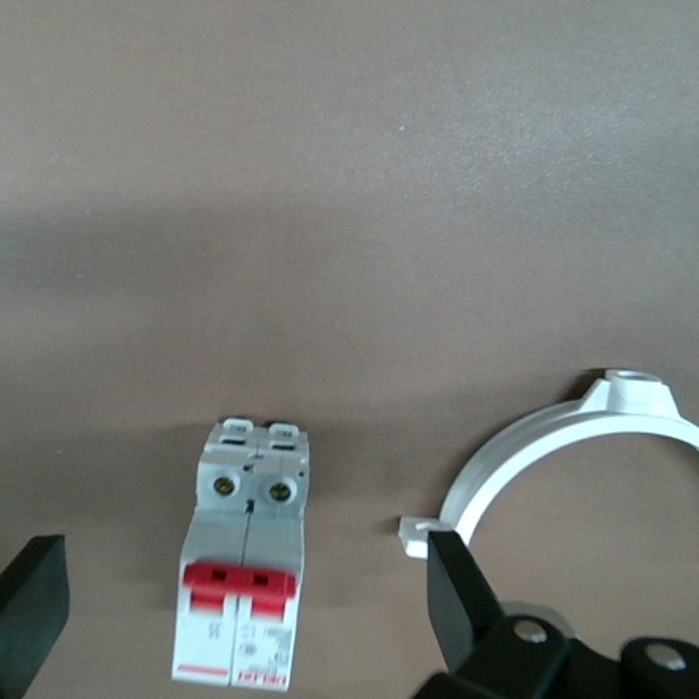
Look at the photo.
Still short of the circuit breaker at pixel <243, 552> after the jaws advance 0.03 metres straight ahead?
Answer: No.
